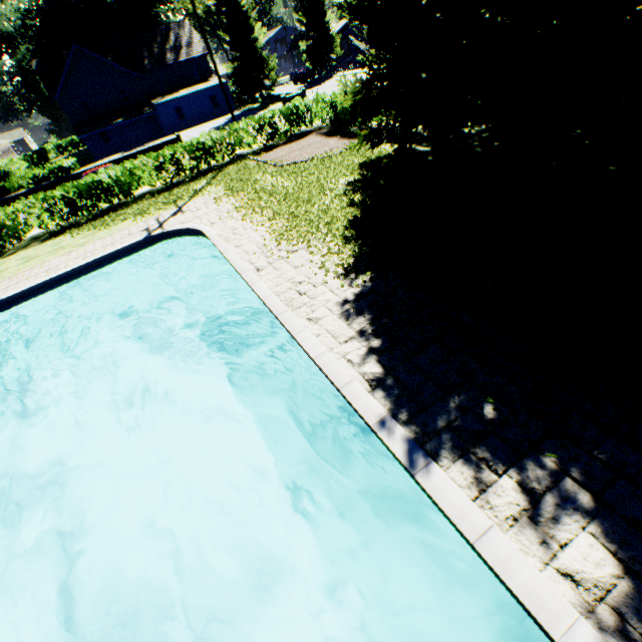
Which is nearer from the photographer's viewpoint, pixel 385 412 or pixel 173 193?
pixel 385 412

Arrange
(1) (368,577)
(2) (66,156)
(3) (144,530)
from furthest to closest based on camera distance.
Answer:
(2) (66,156) > (3) (144,530) > (1) (368,577)

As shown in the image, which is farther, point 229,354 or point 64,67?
point 64,67

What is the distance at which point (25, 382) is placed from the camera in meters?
12.7

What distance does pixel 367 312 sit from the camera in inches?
249

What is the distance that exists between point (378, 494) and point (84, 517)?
670 cm

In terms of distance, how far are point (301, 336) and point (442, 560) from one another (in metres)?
4.29

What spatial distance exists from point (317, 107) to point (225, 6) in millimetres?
29238

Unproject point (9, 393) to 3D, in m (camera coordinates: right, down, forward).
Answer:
(-12.03, 2.81, 12.40)

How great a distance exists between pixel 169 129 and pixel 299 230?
4490 cm

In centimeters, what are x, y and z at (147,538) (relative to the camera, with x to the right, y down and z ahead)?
(-352, 442, 654)

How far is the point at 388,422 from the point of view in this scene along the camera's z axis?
4434 millimetres

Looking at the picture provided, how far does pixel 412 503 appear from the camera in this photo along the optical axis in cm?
488

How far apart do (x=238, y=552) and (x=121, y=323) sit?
11758 millimetres

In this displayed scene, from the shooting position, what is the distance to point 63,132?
7662 cm

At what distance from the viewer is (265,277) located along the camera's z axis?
834 centimetres

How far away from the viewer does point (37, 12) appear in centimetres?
4859

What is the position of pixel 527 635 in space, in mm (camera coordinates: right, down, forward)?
(2167, 3306, 3375)

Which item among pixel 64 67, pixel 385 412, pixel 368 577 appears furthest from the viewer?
pixel 64 67

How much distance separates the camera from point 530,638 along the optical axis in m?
3.34

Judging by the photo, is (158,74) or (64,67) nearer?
(64,67)

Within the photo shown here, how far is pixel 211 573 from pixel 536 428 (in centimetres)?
588

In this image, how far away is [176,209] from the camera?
15.2 meters
